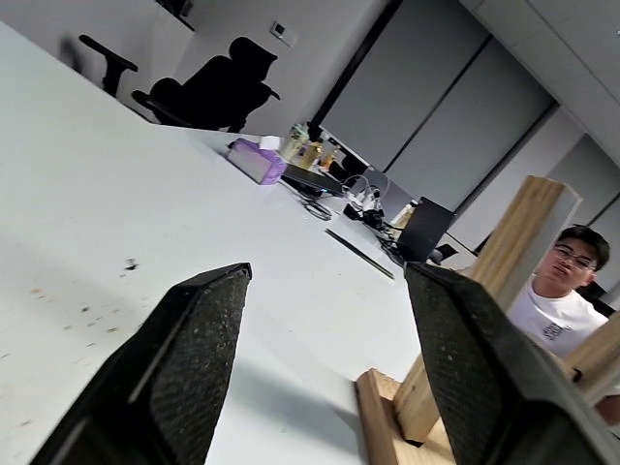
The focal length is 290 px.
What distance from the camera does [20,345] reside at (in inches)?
5.16

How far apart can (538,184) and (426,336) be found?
153 mm

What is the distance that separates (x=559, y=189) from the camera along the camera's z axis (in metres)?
0.167

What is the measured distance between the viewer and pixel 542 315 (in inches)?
43.50

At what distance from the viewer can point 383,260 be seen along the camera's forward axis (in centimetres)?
83.3

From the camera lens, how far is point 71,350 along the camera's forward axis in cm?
14.4

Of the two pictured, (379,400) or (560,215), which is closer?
(560,215)

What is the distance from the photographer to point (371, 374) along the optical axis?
25.4 centimetres

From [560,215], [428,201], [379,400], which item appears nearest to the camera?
[560,215]

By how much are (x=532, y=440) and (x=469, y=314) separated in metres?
0.023

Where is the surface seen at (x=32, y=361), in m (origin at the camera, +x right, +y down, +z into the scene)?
(-0.128, 0.049, 0.129)

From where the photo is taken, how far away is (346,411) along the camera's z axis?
9.10 inches

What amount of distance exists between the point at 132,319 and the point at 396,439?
0.194 meters

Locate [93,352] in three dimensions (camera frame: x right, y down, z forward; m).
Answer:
(-0.115, 0.051, 0.150)

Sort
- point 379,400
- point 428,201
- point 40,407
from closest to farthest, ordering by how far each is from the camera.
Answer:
point 40,407
point 379,400
point 428,201

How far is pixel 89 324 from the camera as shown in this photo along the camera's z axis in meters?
0.160

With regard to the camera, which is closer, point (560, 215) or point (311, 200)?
point (560, 215)

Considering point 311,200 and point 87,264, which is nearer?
point 87,264

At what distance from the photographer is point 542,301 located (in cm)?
111.7

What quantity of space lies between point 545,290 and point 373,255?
779 millimetres

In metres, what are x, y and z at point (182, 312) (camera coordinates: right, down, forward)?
(-0.029, 0.013, 0.061)

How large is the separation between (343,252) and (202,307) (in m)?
0.568

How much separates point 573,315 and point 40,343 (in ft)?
4.615
